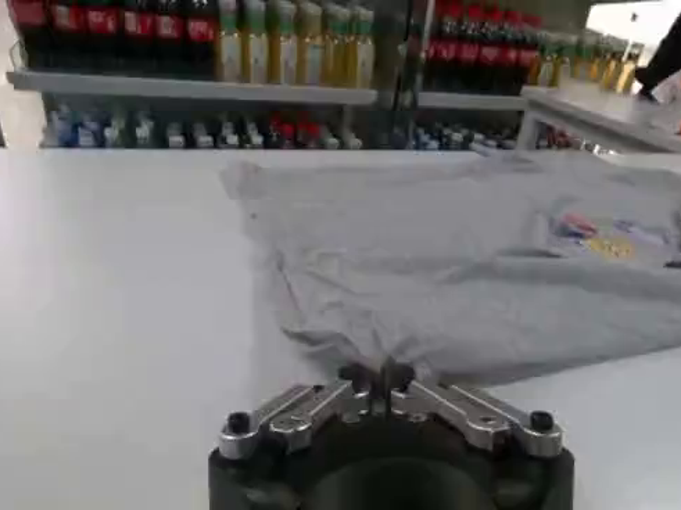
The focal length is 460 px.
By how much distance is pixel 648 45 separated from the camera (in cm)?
154.3

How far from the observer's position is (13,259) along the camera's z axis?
0.968 ft

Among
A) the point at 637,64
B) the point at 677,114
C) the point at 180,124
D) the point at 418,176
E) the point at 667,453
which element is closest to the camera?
the point at 667,453

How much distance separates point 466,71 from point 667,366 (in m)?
1.298

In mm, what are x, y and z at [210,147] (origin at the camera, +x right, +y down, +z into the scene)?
(-350, -288, 1236)

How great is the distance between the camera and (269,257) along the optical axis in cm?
33.0

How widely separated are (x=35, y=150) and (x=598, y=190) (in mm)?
616

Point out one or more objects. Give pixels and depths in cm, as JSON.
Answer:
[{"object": "table", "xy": [70, 305], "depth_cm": 26.2}, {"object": "T-shirt", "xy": [486, 264], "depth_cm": 33.4}]

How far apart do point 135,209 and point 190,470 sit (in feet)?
0.817

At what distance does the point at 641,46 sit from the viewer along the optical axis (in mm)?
1524

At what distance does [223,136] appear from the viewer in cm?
127.0

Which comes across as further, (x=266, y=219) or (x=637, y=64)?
(x=637, y=64)

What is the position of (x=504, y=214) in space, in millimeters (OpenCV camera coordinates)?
(159, -40, 442)

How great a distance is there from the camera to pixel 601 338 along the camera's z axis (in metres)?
0.279

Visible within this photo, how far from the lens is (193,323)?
258 mm

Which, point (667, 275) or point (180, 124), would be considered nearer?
point (667, 275)

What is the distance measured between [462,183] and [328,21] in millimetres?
904

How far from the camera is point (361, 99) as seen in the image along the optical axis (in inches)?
50.53
